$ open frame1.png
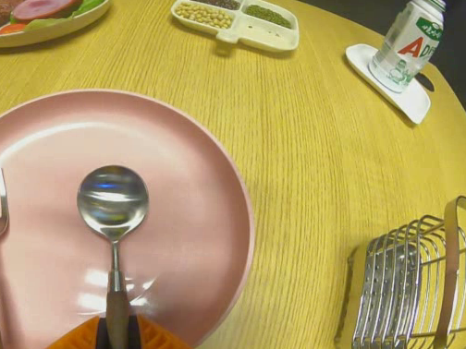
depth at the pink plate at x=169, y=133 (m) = 0.21
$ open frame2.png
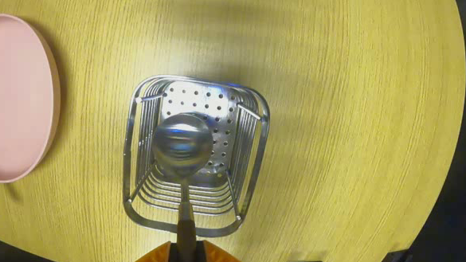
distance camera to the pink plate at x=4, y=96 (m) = 0.21
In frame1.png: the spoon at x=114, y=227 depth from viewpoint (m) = 0.16
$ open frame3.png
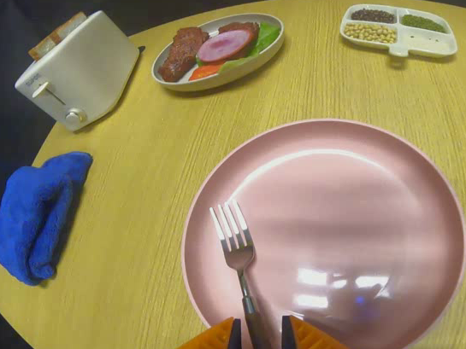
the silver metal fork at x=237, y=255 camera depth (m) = 0.20
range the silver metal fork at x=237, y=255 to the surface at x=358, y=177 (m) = 0.12
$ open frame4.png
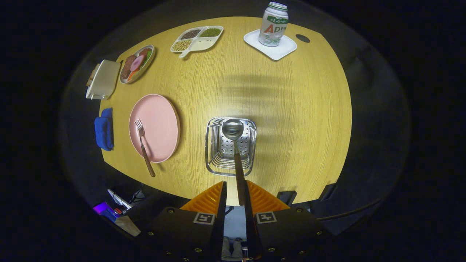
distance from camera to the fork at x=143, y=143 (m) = 0.28
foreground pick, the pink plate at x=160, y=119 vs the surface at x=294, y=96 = surface at x=294, y=96
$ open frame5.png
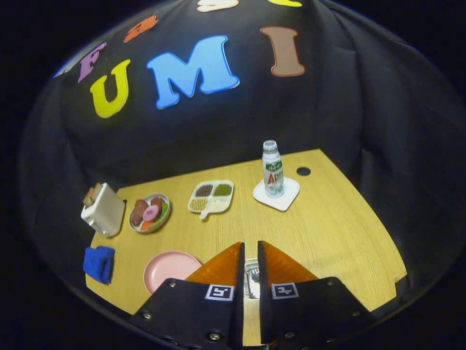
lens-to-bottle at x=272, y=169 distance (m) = 0.41
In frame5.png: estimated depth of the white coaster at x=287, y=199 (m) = 0.45
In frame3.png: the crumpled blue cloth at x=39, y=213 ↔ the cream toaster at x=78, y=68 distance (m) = 0.22
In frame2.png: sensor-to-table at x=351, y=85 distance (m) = 0.24
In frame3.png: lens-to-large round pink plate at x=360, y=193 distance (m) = 0.19
